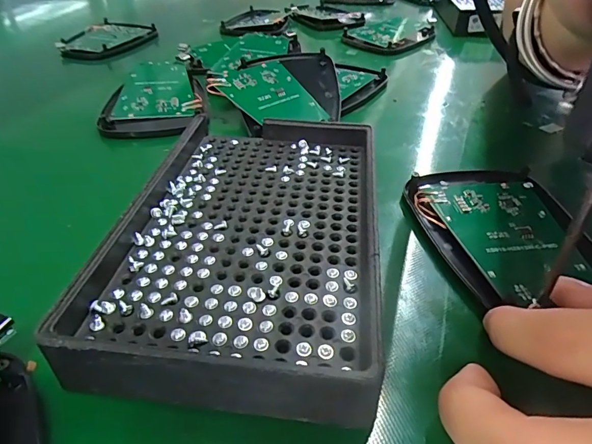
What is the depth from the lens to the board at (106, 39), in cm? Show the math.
Edges: (68, 58), (154, 23)
True size parallel to the image plane ≈ 8.6 cm
Apparent size = √((154 − 68)² + (58 − 23)²) = 93 px
Focal length ≈ 400 px
Depth = focal length × true size / apparent size = 400 × 8.6 / 93 = 37.0 cm
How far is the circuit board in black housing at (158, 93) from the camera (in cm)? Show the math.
Edges: (102, 108), (207, 108)
True size parallel to the image plane ≈ 6.9 cm
Apparent size = 207 − 102 = 105 px
Depth = focal length × true size / apparent size = 400 × 6.9 / 105 = 26.3 cm
